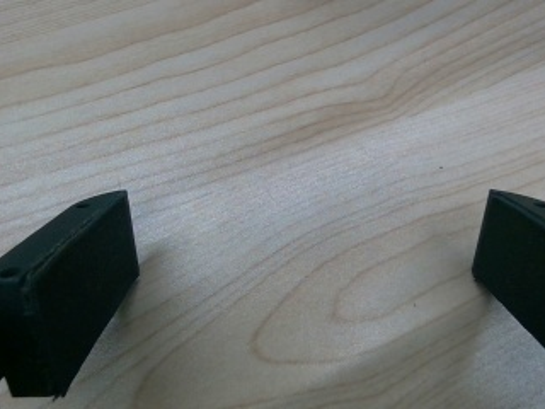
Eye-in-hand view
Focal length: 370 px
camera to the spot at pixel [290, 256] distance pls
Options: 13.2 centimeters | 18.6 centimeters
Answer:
13.2 centimeters
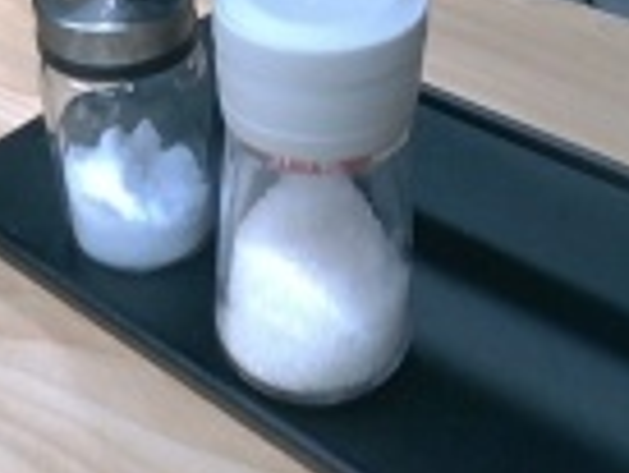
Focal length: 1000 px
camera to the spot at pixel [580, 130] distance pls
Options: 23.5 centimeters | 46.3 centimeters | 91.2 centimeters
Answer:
46.3 centimeters
